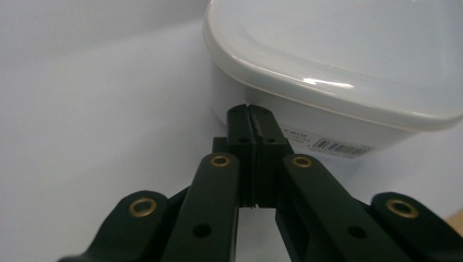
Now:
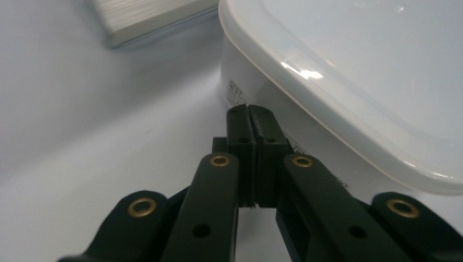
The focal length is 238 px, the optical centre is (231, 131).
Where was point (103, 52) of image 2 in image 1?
out of view
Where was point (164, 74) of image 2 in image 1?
out of view
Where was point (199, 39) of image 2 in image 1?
out of view
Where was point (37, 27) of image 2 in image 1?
out of view
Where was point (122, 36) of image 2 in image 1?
out of view
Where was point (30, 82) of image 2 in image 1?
out of view
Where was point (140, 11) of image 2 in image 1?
out of view
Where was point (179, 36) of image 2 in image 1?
out of view
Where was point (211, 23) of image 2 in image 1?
out of view
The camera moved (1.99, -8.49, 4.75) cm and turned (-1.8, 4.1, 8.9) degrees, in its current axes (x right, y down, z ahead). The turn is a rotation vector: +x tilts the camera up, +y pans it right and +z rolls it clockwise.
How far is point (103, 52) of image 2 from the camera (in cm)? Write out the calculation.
Same point in image 1: out of view, so can't triangulate
Depth by eye: about 14.4 cm
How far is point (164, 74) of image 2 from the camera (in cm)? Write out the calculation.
Same point in image 1: out of view, so can't triangulate
Depth by eye: about 14.3 cm
